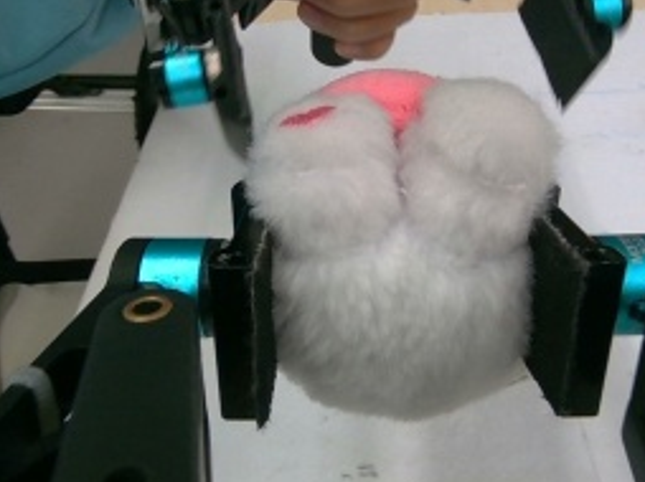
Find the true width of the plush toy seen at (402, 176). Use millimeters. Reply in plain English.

The real-world width of the plush toy seen at (402, 176) is close to 42mm.

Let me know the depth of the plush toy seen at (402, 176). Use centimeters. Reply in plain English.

Relative to the camera, the plush toy seen at (402, 176) sits at a depth of 9.0cm.

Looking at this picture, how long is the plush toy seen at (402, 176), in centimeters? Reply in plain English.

The real-world length of the plush toy seen at (402, 176) comes to approximately 6.4cm.

